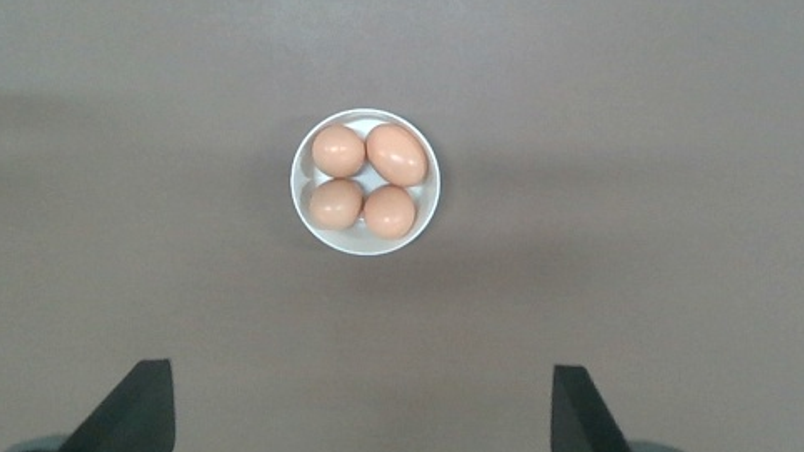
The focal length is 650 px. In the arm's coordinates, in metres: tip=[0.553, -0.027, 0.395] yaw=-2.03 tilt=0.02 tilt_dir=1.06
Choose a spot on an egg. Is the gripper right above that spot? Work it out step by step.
Egg: at (397, 159)
Spot straight below the gripper: (402, 170)
Gap right in the image ~ -0.004 m
Gap up in the image ~ 0.009 m
Image right, in the arm's axes = (cos(yaw), sin(yaw)) = (cos(-2.03), sin(-2.03)) = (-0.443, -0.896)
Image up, in the arm's axes = (-sin(yaw), cos(yaw)) = (0.896, -0.443)
Move = gap right * image right + gap up * image up = -0.004 * (-0.443, -0.896) + 0.009 * (0.896, -0.443) = (0.010, 0.000) m
Goal = tip + move = (0.553, -0.027) + (0.010, 0.000) = (0.563, -0.027) m
Distance to move = sqrt(0.010**2 + 0.000**2) = 0.010 m
Lined up (within 0.02 m)? 0.010 < 0.02, so yes
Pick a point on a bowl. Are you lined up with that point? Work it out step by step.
Bowl: at (357, 239)
Spot straight below the gripper: (402, 170)
Gap right in the image ~ -0.037 m
Gap up in the image ~ -0.058 m
Image right, in the arm's axes = (cos(yaw), sin(yaw)) = (cos(-2.03), sin(-2.03)) = (-0.443, -0.896)
Image up, in the arm's axes = (-sin(yaw), cos(yaw)) = (0.896, -0.443)
Move = gap right * image right + gap up * image up = -0.037 * (-0.443, -0.896) + (-0.058) * (0.896, -0.443) = (-0.036, 0.059) m
Goal = tip + move = (0.553, -0.027) + (-0.036, 0.059) = (0.517, 0.032) m
Distance to move = sqrt((-0.036)**2 + 0.059**2) = 0.069 m
Lined up (within 0.02 m)? 0.069 >= 0.02, so no
